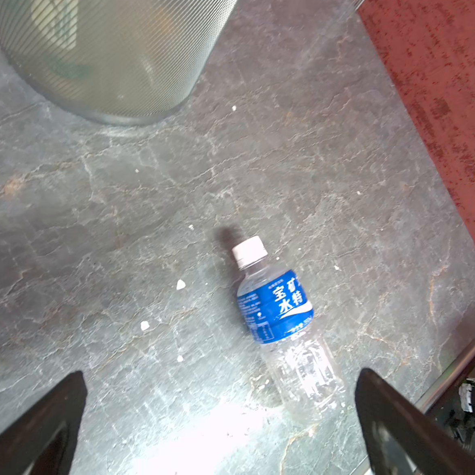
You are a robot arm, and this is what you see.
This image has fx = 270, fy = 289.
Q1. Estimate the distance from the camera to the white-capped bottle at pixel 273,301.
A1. 9.6 inches

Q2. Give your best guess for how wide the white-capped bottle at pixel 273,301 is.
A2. 2.2 inches

